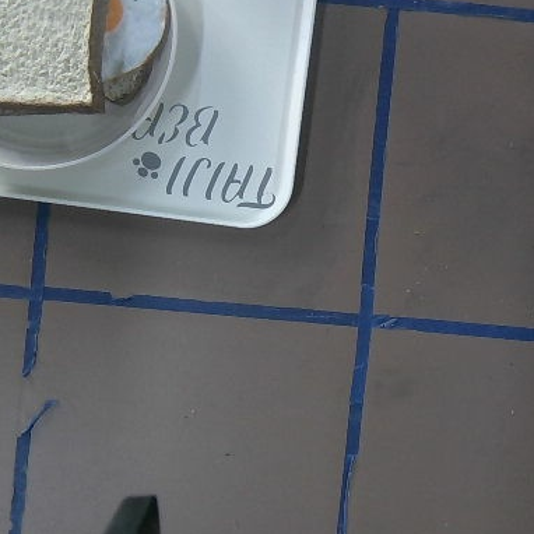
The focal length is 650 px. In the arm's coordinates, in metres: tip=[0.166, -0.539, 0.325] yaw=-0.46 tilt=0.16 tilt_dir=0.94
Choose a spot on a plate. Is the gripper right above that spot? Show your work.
Plate: pixel (37, 140)
Going straight down, the gripper lands at: (311, 369)
Offset right in the image ≈ -0.200 m
Offset up in the image ≈ 0.174 m
Image right, in the arm's axes = (cos(yaw), sin(yaw)) = (cos(-0.46), sin(-0.46)) = (0.896, -0.444)
Image up, in the arm's axes = (-sin(yaw), cos(yaw)) = (0.444, 0.896)
Move = offset right × image right + offset up × image up = -0.200 × (0.896, -0.444) + 0.174 × (0.444, 0.896) = (-0.102, 0.245) m
Target = tip + move = (0.166, -0.539) + (-0.102, 0.245) = (0.064, -0.294) m
Distance to move = √((-0.102)² + 0.245²) = 0.265 m
Lined up (within 0.02 m)? 0.265 ≥ 0.02, so no
